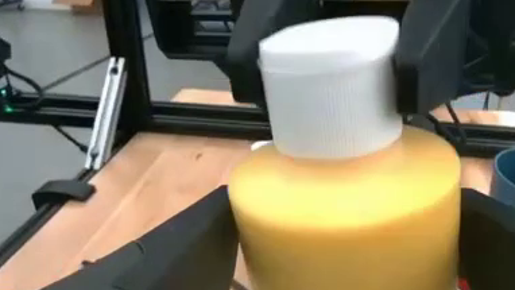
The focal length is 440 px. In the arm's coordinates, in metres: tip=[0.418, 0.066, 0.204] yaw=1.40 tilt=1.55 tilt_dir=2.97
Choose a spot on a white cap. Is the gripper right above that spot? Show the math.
White cap: pixel (322, 57)
Where the gripper would land: (354, 227)
Offset right in the picture ≈ -0.011 m
Offset up in the picture ≈ -0.019 m (measured parallel to the ground, though from here the point appears above the landing spot)
Picture right, in the arm's axes = (cos(yaw), sin(yaw)) = (cos(1.40), sin(1.40)) = (0.170, 0.985)
Picture up, in the arm's axes = (-sin(yaw), cos(yaw)) = (-0.985, 0.170)
Move = offset right × picture right + offset up × picture up = -0.011 × (0.170, 0.985) + (-0.019) × (-0.985, 0.170) = (0.017, -0.014) m
New position = tip + move = (0.418, 0.066) + (0.017, -0.014) = (0.435, 0.052) m
Length of the move = √(0.017² + (-0.014)²) = 0.022 m
Lined up (within 0.02 m)? 0.022 ≥ 0.02, so no
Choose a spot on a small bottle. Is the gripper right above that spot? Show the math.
Small bottle: pixel (344, 192)
Where the gripper would land: (354, 227)
Offset right in the picture ≈ -0.005 m
Offset up in the picture ≈ -0.022 m (measured parallel to the ground, though from here the point appears above the landing spot)
Picture right, in the arm's axes = (cos(yaw), sin(yaw)) = (cos(1.40), sin(1.40)) = (0.170, 0.985)
Picture up, in the arm's axes = (-sin(yaw), cos(yaw)) = (-0.985, 0.170)
Move = offset right × picture right + offset up × picture up = -0.005 × (0.170, 0.985) + (-0.022) × (-0.985, 0.170) = (0.021, -0.009) m
New position = tip + move = (0.418, 0.066) + (0.021, -0.009) = (0.439, 0.057) m
Length of the move = √(0.021² + (-0.009)²) = 0.023 m
Lined up (within 0.02 m)? 0.023 ≥ 0.02, so no
